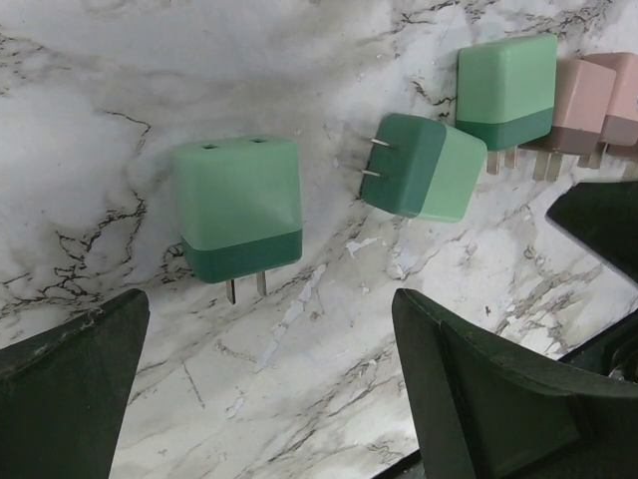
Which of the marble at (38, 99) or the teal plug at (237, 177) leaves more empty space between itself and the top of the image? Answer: The teal plug.
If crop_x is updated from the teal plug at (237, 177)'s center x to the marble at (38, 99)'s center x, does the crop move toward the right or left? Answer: Left.
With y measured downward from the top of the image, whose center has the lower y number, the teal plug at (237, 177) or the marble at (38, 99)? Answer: The marble.
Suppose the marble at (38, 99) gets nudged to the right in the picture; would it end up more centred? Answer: Yes.
